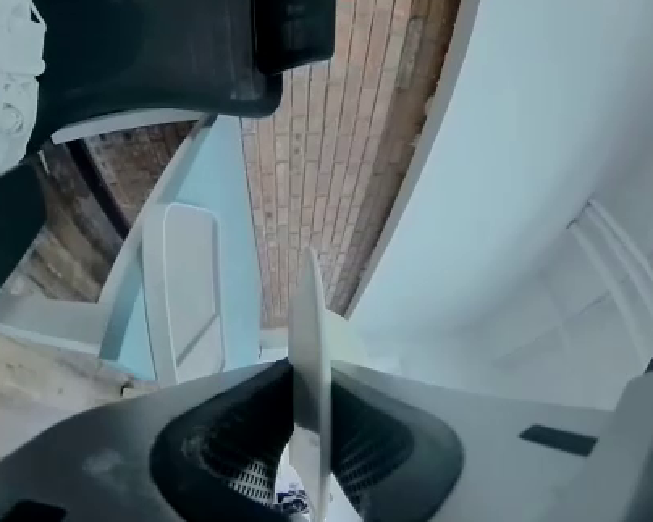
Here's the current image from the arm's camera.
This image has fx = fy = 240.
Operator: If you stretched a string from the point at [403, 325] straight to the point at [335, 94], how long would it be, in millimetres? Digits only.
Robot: 2108
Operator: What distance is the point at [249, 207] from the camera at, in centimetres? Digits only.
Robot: 103.7
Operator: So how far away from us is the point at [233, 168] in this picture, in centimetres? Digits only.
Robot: 68.5
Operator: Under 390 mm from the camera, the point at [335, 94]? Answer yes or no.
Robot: No
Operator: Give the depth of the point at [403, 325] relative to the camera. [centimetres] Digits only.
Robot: 232.2
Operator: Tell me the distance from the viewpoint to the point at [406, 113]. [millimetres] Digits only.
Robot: 820
